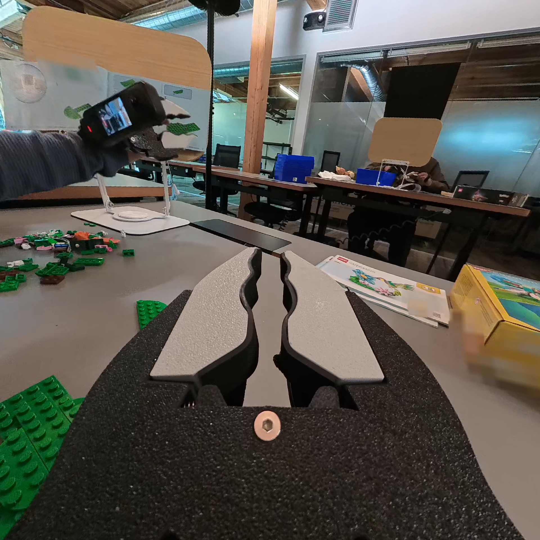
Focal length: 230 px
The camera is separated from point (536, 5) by 2.187m.
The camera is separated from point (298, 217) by 2.490m.
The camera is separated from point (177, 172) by 2.421m.
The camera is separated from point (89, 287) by 0.278m.
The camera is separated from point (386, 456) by 0.045m.
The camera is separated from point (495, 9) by 2.324m.
